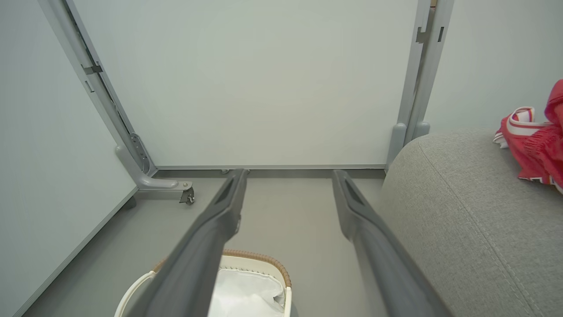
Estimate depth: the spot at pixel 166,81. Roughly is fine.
706 mm
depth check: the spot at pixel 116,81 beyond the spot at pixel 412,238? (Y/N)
Y
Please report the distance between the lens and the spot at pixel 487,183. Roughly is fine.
282 mm
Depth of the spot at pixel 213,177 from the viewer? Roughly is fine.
943 mm
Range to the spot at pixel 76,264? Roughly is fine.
645 mm
